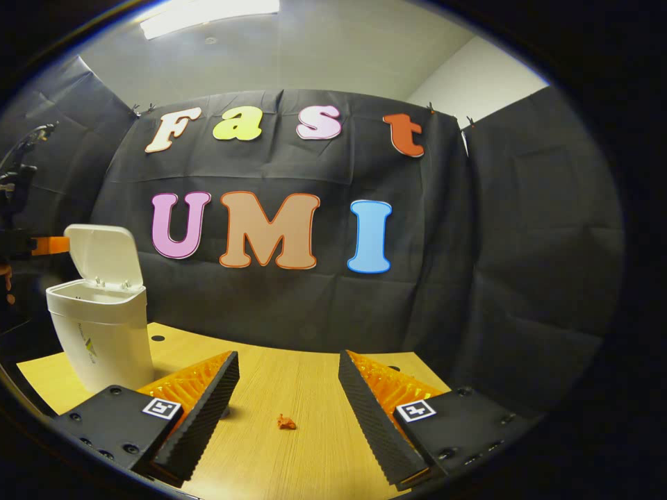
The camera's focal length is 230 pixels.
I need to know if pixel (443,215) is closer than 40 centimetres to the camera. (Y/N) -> N
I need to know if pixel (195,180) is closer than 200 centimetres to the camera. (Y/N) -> Y
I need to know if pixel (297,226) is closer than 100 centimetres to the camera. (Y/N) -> Y
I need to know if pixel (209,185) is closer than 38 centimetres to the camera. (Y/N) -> N
